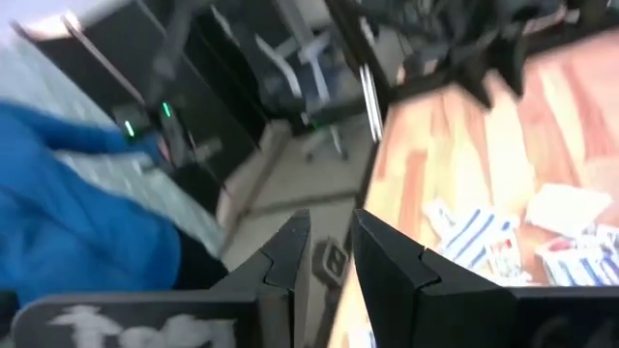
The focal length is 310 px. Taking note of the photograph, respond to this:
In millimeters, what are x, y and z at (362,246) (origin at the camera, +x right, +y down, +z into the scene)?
(16, 22, 95)

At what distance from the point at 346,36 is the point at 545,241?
50.4cm

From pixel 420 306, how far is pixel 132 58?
9.763ft

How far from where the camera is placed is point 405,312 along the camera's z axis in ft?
0.223

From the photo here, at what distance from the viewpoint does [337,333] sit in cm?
38.0

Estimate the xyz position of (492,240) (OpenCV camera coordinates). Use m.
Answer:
(0.209, 0.076, 0.354)

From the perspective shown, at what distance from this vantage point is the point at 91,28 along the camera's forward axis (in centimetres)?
229.7

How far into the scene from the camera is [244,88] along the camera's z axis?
3.429 m

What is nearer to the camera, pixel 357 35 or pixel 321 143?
pixel 357 35

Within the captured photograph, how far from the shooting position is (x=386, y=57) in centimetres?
70.1

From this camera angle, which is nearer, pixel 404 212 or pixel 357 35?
pixel 404 212

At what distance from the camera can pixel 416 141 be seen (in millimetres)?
574

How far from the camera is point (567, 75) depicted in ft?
1.578

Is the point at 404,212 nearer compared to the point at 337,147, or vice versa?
the point at 404,212

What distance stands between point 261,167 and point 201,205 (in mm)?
693

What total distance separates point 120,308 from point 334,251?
1.326ft

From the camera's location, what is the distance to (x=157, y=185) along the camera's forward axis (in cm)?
222.1

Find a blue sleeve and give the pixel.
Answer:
[77,227]
